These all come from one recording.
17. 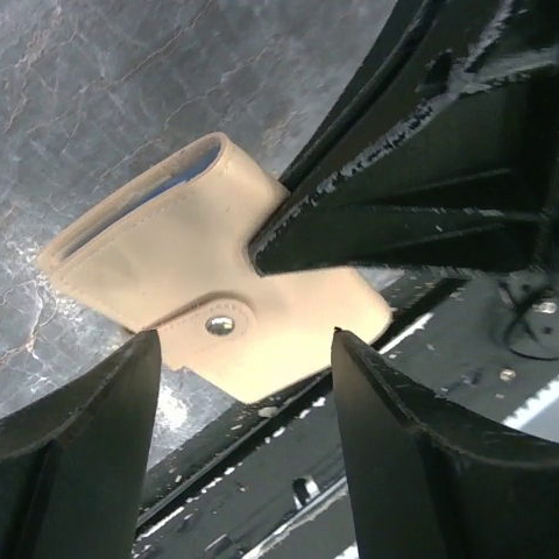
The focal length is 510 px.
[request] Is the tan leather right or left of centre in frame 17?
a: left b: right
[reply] a
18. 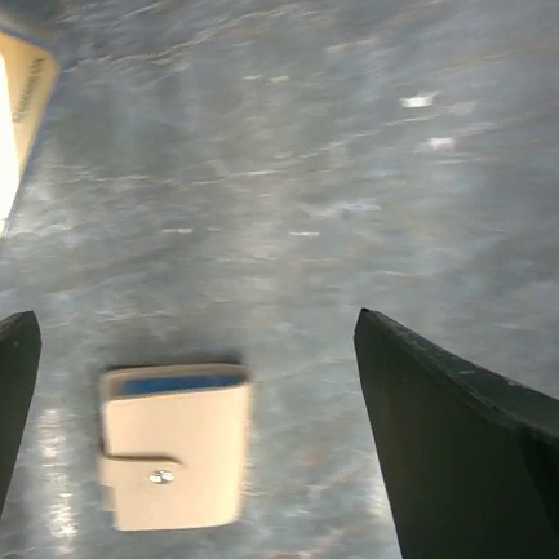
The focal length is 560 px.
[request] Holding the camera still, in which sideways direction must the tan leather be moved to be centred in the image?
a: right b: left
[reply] a
